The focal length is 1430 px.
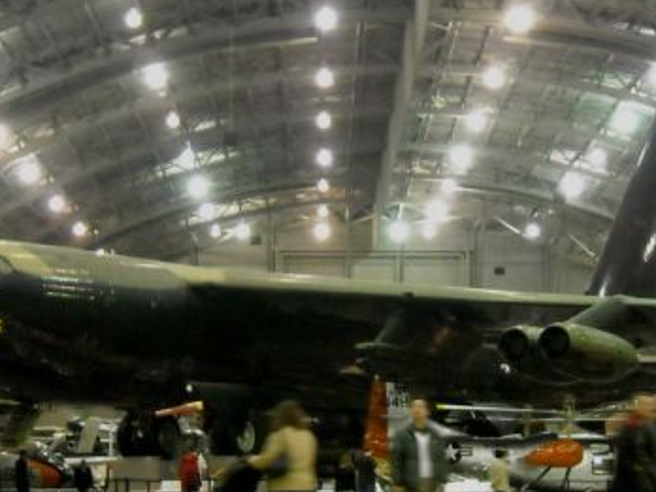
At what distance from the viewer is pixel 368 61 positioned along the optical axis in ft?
172

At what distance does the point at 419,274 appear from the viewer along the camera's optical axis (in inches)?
2807

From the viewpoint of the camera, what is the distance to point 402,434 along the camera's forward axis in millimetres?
13332

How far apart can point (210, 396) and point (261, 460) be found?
13.7 meters

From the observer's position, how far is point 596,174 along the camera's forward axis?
63659 mm

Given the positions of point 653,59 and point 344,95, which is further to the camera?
point 344,95

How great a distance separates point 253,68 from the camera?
51524 mm

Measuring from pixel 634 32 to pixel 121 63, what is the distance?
1624 cm

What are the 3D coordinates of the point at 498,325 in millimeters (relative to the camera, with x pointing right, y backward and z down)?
(3157, -26570, 1467)

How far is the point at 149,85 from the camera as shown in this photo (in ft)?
165

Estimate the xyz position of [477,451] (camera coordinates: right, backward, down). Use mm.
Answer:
(3309, -31659, 4539)

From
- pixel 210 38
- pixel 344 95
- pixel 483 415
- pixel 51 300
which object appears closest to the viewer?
pixel 51 300

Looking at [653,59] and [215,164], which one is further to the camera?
[215,164]

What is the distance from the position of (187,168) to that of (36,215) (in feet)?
22.4

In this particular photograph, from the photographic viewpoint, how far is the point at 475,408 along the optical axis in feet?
113

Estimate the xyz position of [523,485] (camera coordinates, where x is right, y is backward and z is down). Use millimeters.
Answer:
(4334, -31849, 5320)

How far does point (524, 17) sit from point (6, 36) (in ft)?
52.1

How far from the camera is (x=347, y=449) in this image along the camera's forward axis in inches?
1162

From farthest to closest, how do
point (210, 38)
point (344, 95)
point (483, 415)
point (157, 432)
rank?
point (344, 95)
point (210, 38)
point (483, 415)
point (157, 432)

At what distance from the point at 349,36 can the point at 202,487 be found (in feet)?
92.9

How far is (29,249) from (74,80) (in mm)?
23482

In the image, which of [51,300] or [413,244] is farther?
[413,244]

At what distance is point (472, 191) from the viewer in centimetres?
6875
